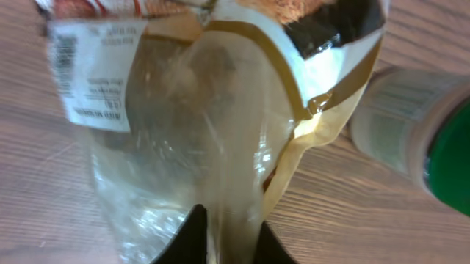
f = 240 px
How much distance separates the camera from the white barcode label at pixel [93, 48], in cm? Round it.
12cm.
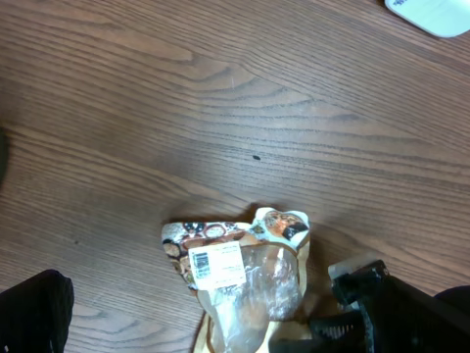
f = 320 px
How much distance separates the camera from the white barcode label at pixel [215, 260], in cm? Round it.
31cm.
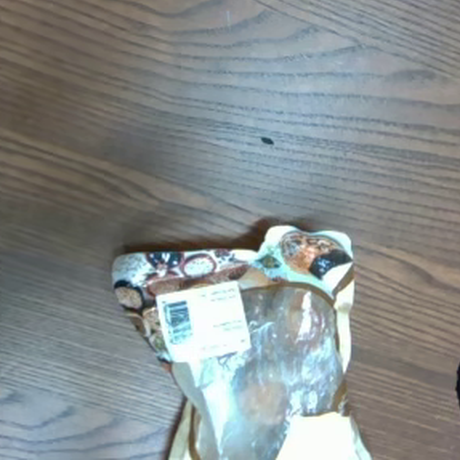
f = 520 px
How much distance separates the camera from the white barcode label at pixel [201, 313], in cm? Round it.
31cm.
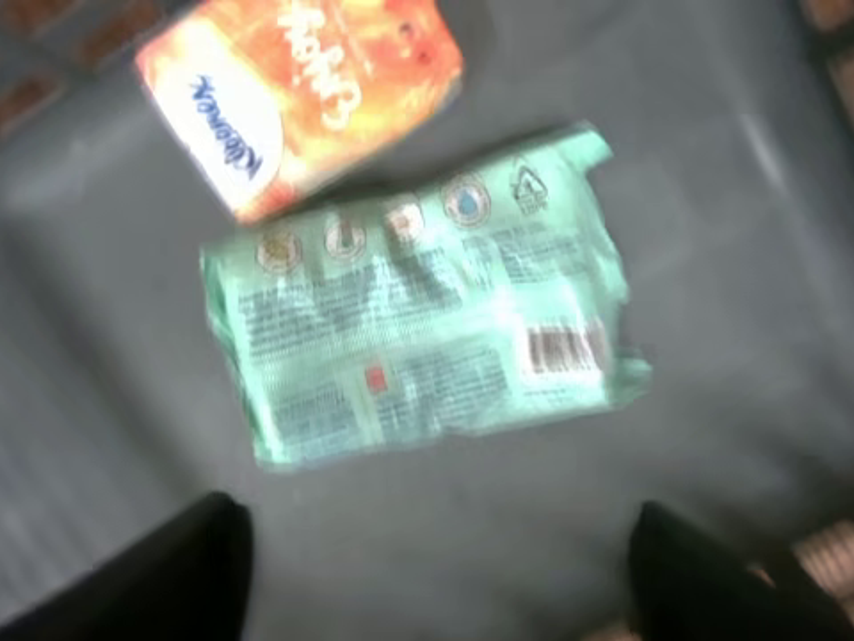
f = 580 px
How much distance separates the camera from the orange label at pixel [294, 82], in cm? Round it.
15cm.
